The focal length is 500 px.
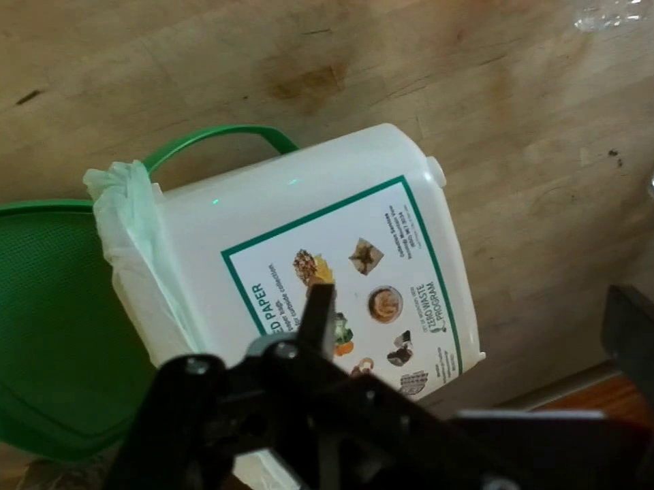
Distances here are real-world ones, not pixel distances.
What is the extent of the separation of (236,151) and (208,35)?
3.80 inches

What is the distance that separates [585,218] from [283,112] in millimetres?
348

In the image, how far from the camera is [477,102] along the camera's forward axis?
0.46 m

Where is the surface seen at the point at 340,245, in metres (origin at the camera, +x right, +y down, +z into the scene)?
(0.009, 0.000, 0.311)

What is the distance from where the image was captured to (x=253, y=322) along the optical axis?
311 mm

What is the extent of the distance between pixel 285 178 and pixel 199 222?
58mm

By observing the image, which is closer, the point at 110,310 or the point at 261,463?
the point at 261,463

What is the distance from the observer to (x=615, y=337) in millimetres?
143

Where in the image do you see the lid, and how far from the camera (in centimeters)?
[35,313], 48.0 centimeters

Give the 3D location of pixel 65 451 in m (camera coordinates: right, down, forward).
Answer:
(-0.257, 0.205, 0.521)

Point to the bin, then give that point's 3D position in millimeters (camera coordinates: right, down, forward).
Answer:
[288,184], at (-23, -37, 313)

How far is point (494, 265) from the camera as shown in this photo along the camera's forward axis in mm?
550

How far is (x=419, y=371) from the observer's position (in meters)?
0.36

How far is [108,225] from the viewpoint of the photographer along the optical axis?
0.965 feet

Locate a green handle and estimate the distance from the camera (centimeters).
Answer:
[227, 129], 38.4 centimeters

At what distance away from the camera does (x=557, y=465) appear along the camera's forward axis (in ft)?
0.26

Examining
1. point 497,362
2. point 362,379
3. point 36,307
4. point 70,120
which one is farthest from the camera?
point 497,362

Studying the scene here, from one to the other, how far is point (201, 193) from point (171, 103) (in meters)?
0.15

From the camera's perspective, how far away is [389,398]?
9.0 centimetres

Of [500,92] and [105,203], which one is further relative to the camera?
[500,92]
